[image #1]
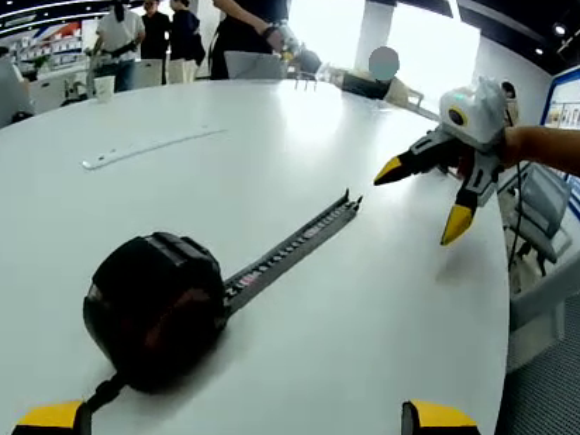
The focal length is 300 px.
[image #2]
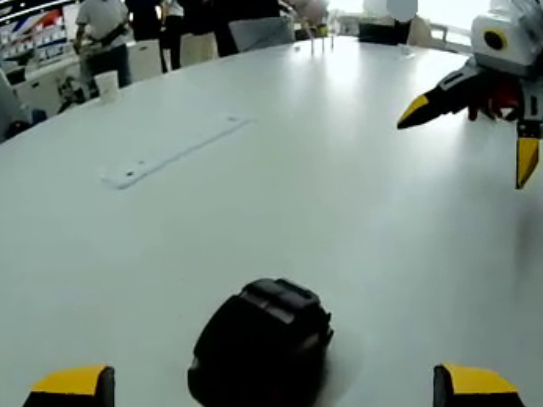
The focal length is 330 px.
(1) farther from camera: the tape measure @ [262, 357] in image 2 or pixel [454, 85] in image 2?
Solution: Pixel [454, 85] in image 2.
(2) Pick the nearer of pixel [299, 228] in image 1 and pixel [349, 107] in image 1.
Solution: Pixel [299, 228] in image 1.
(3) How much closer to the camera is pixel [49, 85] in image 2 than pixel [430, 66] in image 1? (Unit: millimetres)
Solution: 2146 mm.
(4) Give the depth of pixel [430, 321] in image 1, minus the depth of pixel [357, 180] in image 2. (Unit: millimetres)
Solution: -155 mm.
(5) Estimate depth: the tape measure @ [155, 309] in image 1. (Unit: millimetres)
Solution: ~125 mm.
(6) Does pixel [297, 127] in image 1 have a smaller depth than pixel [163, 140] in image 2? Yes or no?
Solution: No.
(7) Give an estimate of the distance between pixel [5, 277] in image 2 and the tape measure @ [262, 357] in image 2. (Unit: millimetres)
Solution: ~352 mm.
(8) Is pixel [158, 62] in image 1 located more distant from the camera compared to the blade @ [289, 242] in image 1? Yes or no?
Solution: Yes.
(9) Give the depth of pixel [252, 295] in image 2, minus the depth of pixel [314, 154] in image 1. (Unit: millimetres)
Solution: -418 mm.
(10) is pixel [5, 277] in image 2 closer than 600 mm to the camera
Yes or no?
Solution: Yes.
